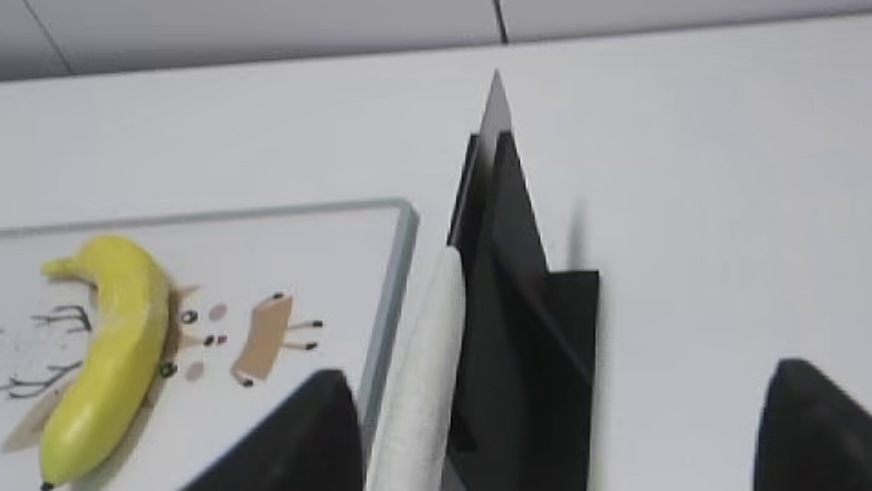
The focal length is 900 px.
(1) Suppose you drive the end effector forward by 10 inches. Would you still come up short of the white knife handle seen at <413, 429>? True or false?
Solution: false
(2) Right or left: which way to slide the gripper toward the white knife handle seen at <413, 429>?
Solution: left
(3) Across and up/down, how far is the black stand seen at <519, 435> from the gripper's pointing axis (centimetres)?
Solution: left 1.6, then down 18.2
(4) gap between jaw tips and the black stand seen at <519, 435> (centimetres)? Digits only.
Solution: 31.0
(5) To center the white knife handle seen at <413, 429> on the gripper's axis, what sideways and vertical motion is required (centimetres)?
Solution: left 4.7, then down 10.4
